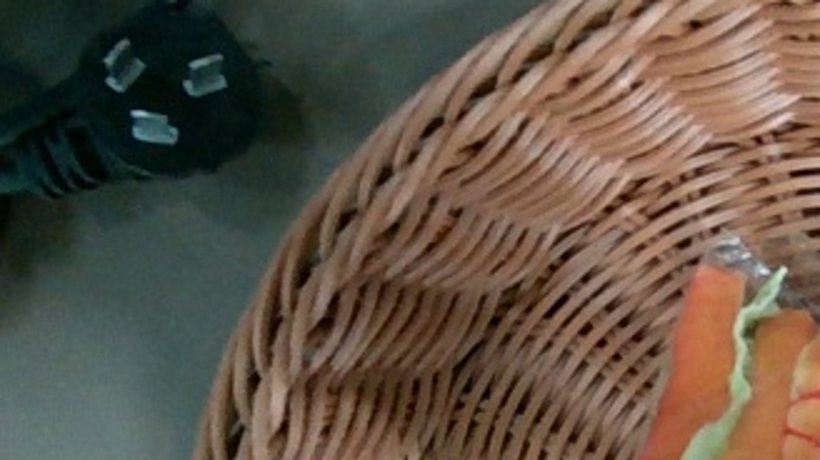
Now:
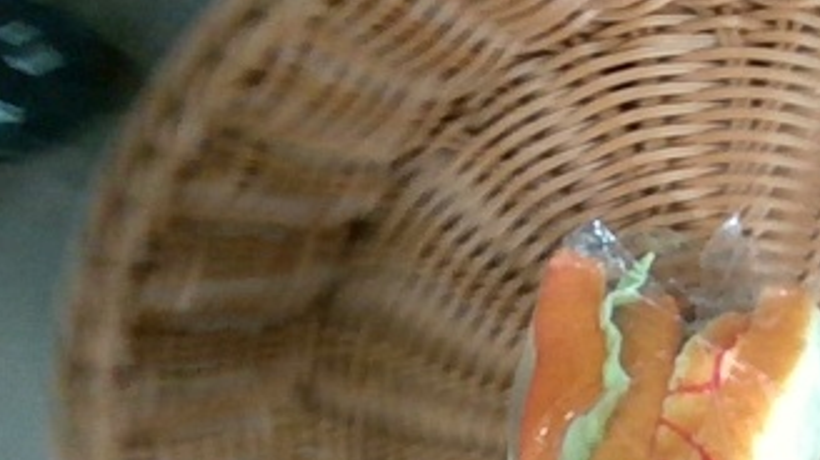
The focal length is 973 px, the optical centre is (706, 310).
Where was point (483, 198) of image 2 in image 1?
[650, 284]
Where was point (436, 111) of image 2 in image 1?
[615, 190]
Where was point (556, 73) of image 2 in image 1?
[741, 168]
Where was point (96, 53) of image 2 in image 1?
[260, 82]
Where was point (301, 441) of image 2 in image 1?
out of view
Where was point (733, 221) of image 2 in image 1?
out of view
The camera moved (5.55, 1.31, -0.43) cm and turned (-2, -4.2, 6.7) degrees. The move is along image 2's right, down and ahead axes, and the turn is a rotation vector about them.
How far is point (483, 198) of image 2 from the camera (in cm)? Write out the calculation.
Same point in image 1: (650, 284)
Lens distortion: small
Corrected for the turn = (650, 284) rotated by (2, 4.2, -6.7) degrees = (717, 253)
Parallax in x = 717 - 483 = 234 px
Pixels from centre = 717 - 706 = 11 px
Depth = (focal length × move right - pixels from centre × move ahead) / parallax = (973 × 5.55 - 11 × (-0.43)) / 234 = (5400.15 - (-4.73)) / 234 = 5404.88 / 234 = 23.1 cm
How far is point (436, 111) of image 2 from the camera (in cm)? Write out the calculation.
Same point in image 1: (615, 190)
Lens distortion: small
Corrected for the turn = (615, 190) rotated by (2, 4.2, -6.7) degrees = (671, 163)
Parallax in x = 671 - 436 = 235 px
Pixels from centre = 671 - 706 = -35 px
Depth = (focal length × move right - pixels from centre × move ahead) / parallax = (973 × 5.55 - (-35) × (-0.43)) / 235 = (5400.15 - 15.05) / 235 = 5385.1 / 235 = 22.9 cm
